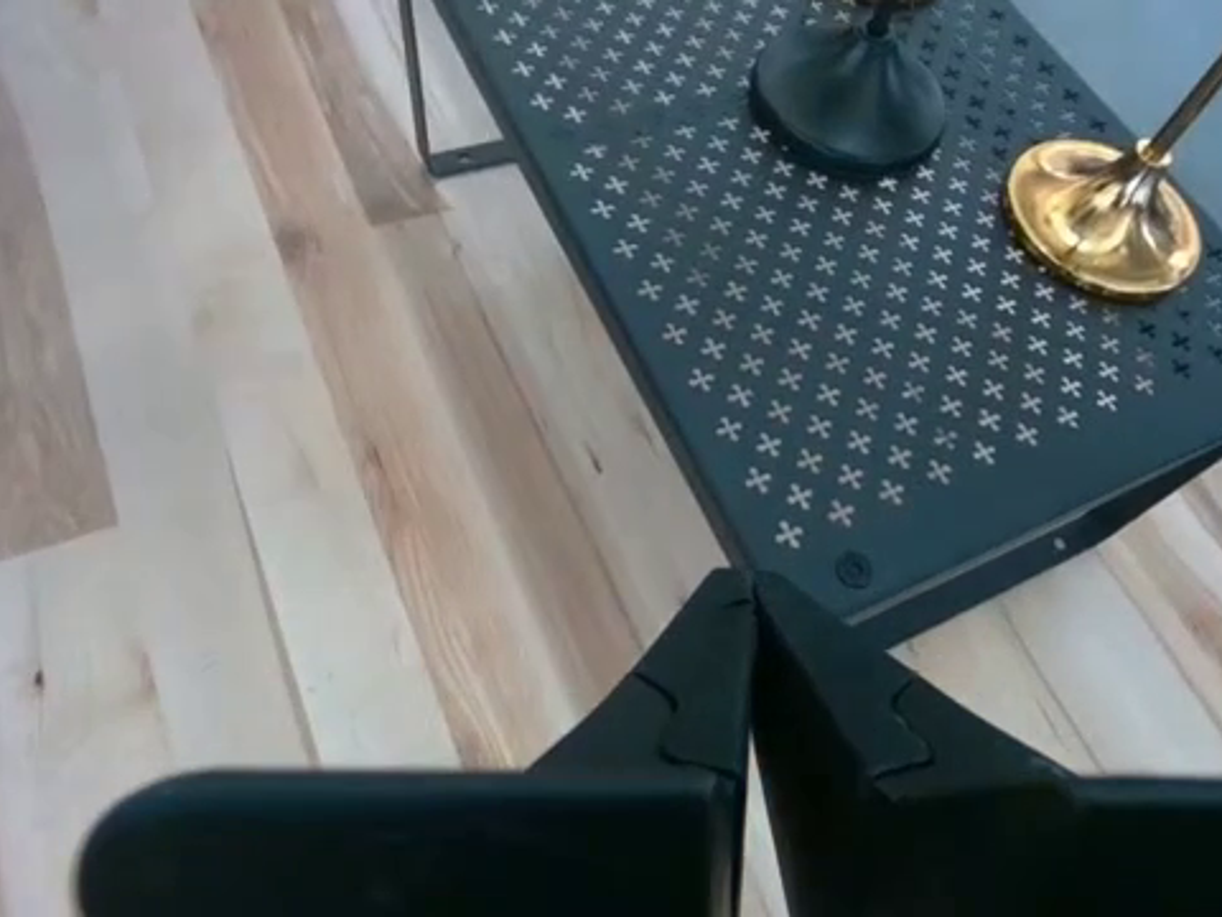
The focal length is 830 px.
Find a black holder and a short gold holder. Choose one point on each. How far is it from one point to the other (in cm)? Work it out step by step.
Black holder: at (849, 103), depth ≈ 25.6 cm
Short gold holder: at (1103, 217), depth ≈ 24.9 cm
Offset in the image plane ≈ 8.5 cm
Depth offset = 25.6 − 24.9 = 0.7 cm
Total distance = √(offset in the image plane² + depth offset²) = √(8.5² + 0.7²) = 8.5 cm
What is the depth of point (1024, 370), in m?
0.233
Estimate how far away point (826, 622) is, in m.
0.087
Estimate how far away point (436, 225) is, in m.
0.397
